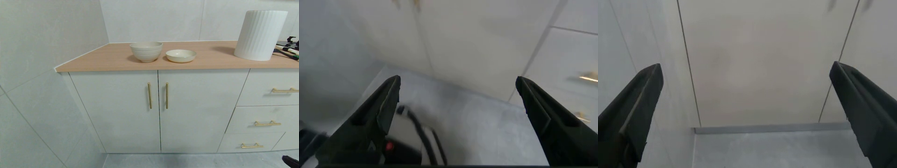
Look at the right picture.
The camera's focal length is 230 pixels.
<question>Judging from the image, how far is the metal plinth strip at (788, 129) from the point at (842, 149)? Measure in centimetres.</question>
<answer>20.2cm</answer>
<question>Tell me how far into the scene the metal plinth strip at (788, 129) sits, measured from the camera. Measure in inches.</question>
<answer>35.2in</answer>
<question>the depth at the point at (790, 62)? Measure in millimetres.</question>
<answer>590mm</answer>
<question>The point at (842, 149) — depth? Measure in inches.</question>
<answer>33.6in</answer>
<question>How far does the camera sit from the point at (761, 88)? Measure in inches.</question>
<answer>25.8in</answer>
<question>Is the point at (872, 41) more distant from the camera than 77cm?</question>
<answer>No</answer>
